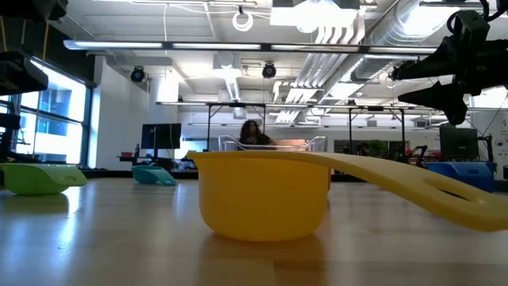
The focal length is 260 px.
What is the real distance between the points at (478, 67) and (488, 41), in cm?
5.4
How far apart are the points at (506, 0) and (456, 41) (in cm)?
10.4
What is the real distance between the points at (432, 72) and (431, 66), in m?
0.014
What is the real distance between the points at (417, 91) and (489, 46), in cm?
10.6
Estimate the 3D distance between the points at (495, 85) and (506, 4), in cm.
12.0
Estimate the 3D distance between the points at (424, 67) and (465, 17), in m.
0.076
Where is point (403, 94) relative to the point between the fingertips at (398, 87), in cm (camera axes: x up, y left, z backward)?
-0.9, -1.7, -1.4
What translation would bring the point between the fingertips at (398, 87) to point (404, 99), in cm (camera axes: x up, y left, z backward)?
-1.9, -1.5, -0.7
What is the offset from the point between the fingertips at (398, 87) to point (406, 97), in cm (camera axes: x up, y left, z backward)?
-1.5, -2.0, -0.8
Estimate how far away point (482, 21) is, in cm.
32.5
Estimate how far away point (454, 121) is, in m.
0.436
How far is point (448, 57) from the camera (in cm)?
37.2
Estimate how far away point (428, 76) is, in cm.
38.8
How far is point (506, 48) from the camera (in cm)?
36.3
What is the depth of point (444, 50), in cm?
38.2
